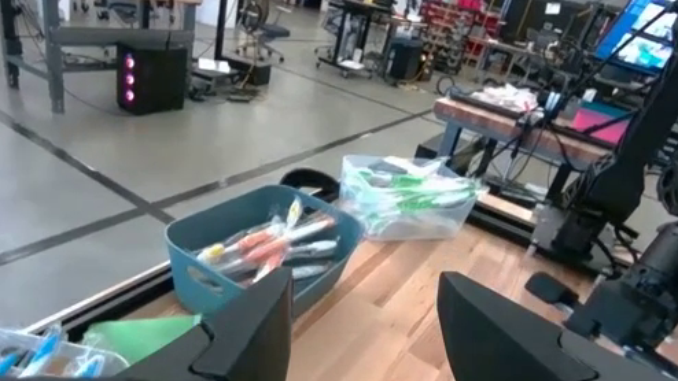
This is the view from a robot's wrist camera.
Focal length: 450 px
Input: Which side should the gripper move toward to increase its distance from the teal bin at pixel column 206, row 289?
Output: right
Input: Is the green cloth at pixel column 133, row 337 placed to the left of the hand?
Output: yes
